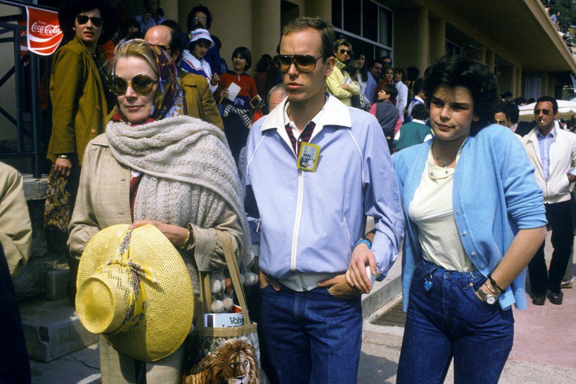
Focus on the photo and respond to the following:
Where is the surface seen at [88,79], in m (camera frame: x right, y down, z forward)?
(-1.46, -0.82, 4.47)

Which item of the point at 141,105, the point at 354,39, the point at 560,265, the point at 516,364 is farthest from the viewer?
the point at 354,39

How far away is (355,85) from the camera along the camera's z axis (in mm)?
8227

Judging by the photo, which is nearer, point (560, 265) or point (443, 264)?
point (443, 264)

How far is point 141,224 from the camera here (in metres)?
2.42

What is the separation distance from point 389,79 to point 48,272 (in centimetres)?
878

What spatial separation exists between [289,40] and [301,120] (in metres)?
0.36

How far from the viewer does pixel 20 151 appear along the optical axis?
477 centimetres

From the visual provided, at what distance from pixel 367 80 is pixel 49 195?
26.8ft

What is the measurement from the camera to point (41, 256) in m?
4.66

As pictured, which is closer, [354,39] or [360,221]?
[360,221]

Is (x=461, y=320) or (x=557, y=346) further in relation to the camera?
(x=557, y=346)

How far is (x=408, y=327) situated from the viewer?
118 inches

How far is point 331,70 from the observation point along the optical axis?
112 inches

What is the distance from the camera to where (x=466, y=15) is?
22672 mm

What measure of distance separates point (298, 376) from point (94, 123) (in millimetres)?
2545

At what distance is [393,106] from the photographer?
9641 mm

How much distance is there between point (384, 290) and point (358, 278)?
4.14 meters

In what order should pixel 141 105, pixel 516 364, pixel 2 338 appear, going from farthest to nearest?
pixel 516 364, pixel 141 105, pixel 2 338

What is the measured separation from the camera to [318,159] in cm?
268

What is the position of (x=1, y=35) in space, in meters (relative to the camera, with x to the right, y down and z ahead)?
(-2.79, -1.53, 5.96)

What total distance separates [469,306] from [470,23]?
23509 mm

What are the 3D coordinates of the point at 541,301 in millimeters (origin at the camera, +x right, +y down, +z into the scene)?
(2913, 1255, 7035)
